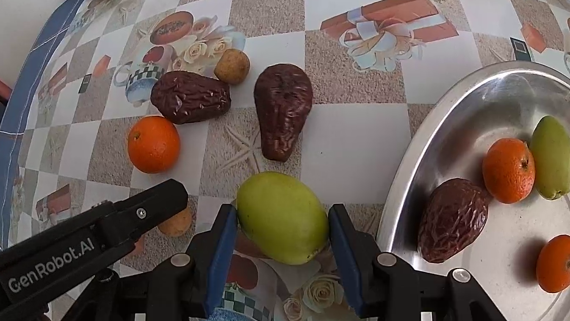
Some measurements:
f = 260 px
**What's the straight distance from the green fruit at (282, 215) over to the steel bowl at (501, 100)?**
14.7 cm

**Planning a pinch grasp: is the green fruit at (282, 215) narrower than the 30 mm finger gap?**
nope

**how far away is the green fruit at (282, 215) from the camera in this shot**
10.9 cm

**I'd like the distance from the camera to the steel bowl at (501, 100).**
11.6 cm

